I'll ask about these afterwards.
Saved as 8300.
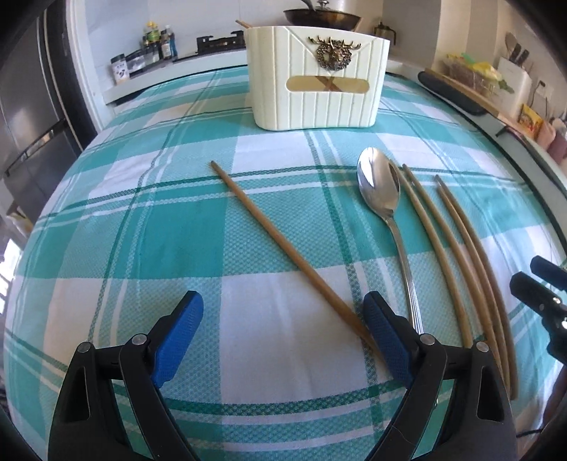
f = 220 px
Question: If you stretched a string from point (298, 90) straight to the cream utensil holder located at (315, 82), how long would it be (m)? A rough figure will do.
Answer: 0.02

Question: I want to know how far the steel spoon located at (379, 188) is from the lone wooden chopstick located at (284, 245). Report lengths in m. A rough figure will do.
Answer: 0.09

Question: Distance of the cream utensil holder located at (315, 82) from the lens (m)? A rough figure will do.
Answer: 0.19

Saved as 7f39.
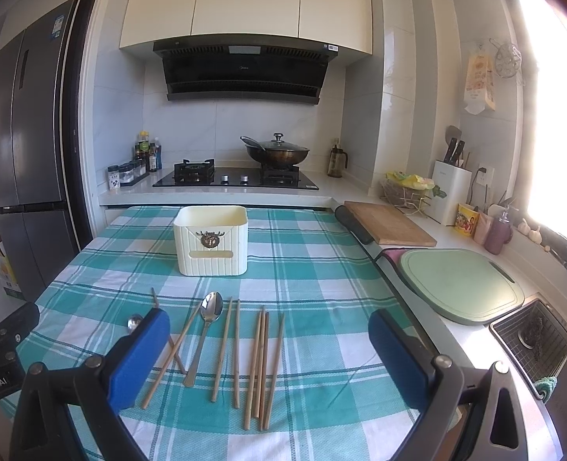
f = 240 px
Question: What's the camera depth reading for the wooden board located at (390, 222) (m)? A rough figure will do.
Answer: 0.73

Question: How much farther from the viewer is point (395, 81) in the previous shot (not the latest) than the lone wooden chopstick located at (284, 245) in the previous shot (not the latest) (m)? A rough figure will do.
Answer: 0.34

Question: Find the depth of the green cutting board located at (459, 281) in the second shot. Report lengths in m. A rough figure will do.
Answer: 0.44

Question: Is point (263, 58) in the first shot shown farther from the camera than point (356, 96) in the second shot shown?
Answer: no

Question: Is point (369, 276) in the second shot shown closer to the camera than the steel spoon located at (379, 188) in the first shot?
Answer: no

